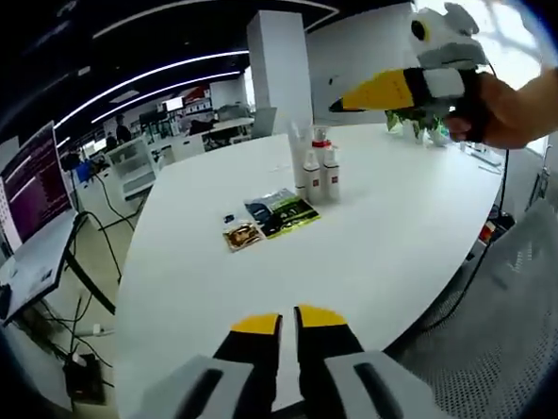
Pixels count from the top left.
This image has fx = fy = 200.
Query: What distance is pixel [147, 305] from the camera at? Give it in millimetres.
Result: 242 mm
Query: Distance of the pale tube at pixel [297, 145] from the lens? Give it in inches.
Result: 15.3 in
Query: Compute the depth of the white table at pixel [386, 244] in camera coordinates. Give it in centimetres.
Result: 29.8 cm
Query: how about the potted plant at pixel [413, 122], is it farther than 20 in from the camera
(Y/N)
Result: Y
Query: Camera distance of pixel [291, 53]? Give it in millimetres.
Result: 2275 mm
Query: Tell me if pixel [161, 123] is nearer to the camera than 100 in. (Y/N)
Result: N
